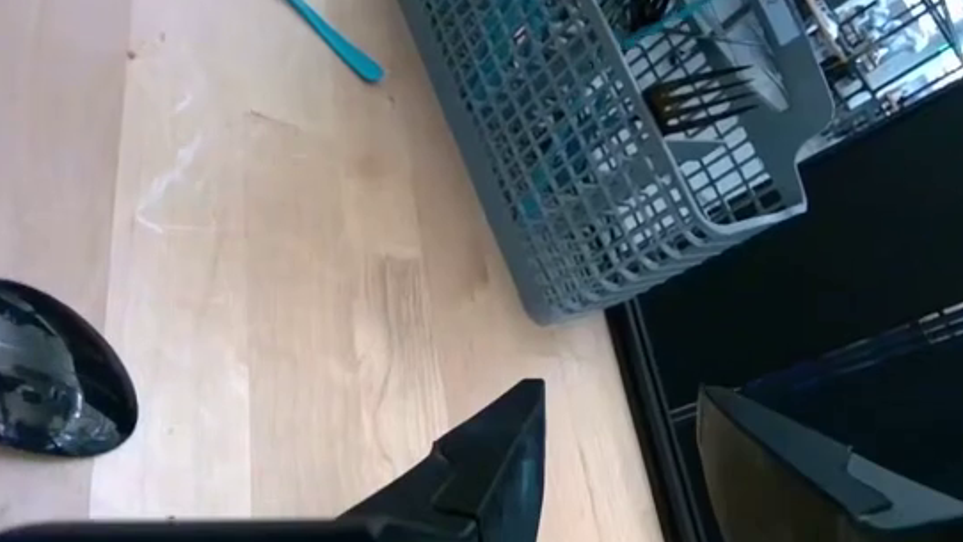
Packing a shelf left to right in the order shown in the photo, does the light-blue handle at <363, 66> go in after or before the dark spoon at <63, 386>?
after

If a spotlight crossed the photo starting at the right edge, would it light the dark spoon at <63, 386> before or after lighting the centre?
after

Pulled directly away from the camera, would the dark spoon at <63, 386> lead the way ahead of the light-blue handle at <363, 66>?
no

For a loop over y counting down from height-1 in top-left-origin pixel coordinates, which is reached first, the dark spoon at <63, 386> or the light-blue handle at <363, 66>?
the dark spoon

